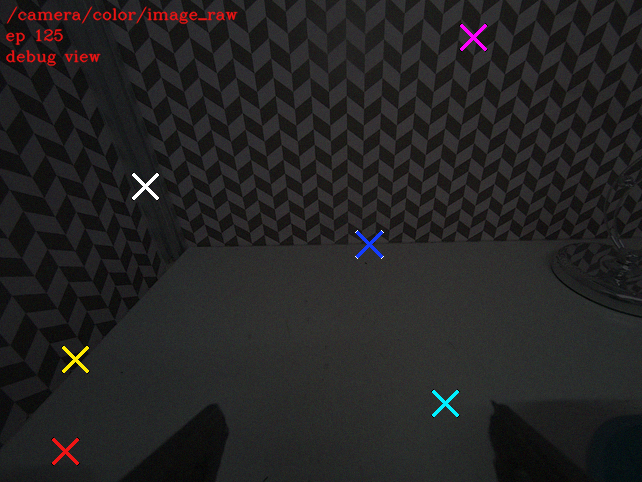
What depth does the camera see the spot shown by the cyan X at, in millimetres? 222
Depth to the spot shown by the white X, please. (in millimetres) 438
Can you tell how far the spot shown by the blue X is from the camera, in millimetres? 481
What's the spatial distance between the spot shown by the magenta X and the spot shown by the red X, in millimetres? 604
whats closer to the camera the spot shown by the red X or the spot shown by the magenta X spot shown by the red X
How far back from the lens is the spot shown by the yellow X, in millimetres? 327
